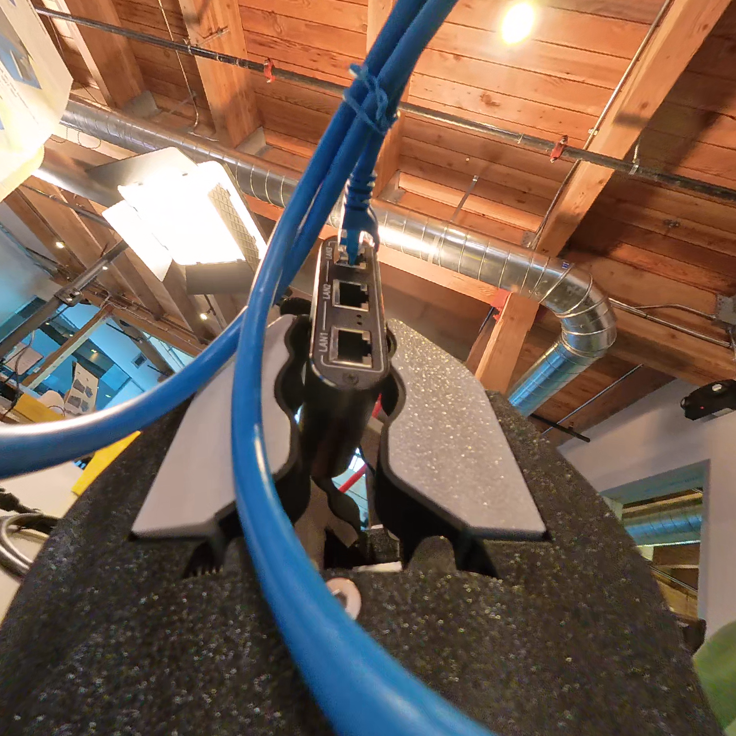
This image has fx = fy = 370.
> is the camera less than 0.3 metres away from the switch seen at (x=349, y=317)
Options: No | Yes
Yes
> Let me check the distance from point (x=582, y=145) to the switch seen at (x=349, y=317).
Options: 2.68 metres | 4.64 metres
2.68 metres
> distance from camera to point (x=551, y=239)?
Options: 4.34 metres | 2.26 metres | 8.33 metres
2.26 metres
